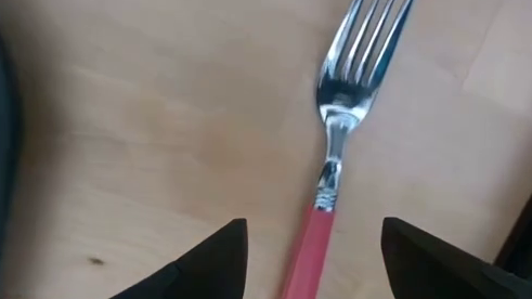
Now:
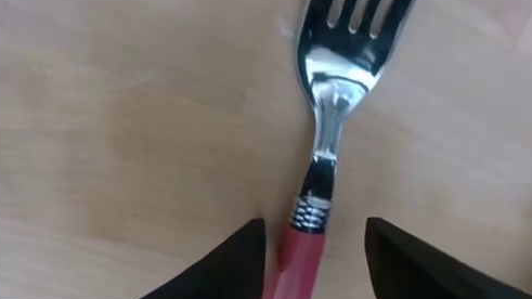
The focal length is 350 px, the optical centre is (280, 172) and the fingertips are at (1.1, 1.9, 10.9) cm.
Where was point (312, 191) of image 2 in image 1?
[324, 182]
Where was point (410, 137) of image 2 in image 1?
[391, 148]
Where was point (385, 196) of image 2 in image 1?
[379, 189]
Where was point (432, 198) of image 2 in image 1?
[411, 190]
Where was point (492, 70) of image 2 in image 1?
[446, 103]
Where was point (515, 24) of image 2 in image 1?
[461, 72]
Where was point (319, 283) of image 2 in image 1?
[329, 252]
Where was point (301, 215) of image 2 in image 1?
[318, 199]
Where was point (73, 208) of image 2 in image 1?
[173, 194]
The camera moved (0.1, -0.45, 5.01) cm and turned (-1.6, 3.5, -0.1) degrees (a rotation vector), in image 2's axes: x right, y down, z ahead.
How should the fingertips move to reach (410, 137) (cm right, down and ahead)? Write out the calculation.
Same point in image 1: (391, 148)
Lens distortion: small
With the camera's turn undone = (391, 148) rotated by (1.6, -3.5, 0.1) degrees = (368, 139)
Disparity in x = 368 − 410 = -42 px
Pixels from centre = 368 − 280 = 88 px
Depth = (focal length × move right − pixels from centre × move ahead) ÷ disparity = (350 × 0.1 − 88 × 5.01) ÷ (-42) = (35 − 440.88) ÷ (-42) = -405.88 ÷ (-42) = 9.7 cm
Right of the camera = (x − centre x) × depth ÷ focal length = (410 − 280) × 9.7 ÷ 350 = 3.6 cm
Down from the camera = (y − centre y) × depth ÷ focal length = (137 − 172) × 9.7 ÷ 350 = -1.0 cm
From the fingertips = (right, down, depth) − fingertips = (3.6, -1.0, 9.7) − (1.1, 1.9, 10.9) = (2.5, -2.9, -1.2) cm
Between the fingers? no
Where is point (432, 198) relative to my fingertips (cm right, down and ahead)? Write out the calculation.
Same point in image 1: (411, 190)
Lens distortion: small
With the camera's turn undone = (411, 190) rotated by (1.6, -3.5, 0.1) degrees = (387, 180)
Disparity in x = 387 − 432 = -45 px
Pixels from centre = 387 − 280 = 107 px
Depth = (focal length × move right − pixels from centre × move ahead) ÷ disparity = (350 × 0.1 − 107 × 5.01) ÷ (-45) = (35 − 536.07) ÷ (-45) = -501.07 ÷ (-45) = 11.1 cm
Right of the camera = (x − centre x) × depth ÷ focal length = (432 − 280) × 11.1 ÷ 350 = 4.8 cm
Down from the camera = (y − centre y) × depth ÷ focal length = (198 − 172) × 11.1 ÷ 350 = 0.8 cm
From the fingertips = (right, down, depth) − fingertips = (4.8, 0.8, 11.1) − (1.1, 1.9, 10.9) = (3.7, -1.1, 0.2) cm
Between the fingers? maybe
